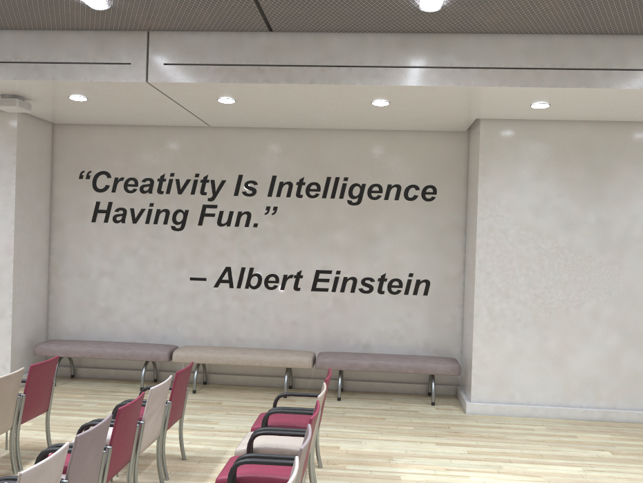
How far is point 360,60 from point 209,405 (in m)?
4.30

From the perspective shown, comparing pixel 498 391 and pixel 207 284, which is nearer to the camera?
pixel 498 391

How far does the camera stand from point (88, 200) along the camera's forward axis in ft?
28.2

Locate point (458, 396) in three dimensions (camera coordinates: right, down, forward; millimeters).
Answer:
(1780, 2014, 7949)

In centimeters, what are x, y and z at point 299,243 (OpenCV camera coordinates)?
(-29, 3, 832)

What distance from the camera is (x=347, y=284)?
827 cm

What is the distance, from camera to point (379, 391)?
817cm

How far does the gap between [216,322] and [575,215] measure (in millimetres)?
4815

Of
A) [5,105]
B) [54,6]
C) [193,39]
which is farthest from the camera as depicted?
[5,105]

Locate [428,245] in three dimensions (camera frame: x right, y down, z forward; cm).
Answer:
(143, 5, 817)

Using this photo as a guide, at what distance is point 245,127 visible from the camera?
8390 millimetres

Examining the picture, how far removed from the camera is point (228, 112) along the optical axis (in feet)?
24.2

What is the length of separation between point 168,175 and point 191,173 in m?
0.33

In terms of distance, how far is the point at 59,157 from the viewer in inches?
340

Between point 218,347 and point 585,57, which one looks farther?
point 218,347

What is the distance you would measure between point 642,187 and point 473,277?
2211 mm

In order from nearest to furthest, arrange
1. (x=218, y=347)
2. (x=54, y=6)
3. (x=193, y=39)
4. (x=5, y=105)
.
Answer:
(x=54, y=6), (x=193, y=39), (x=5, y=105), (x=218, y=347)

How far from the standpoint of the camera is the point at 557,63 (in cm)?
571

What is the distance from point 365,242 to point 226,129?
2.44 m

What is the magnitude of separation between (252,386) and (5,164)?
4262 mm

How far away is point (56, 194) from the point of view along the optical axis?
8.62m

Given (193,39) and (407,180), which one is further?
(407,180)

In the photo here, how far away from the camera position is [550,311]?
23.6 feet
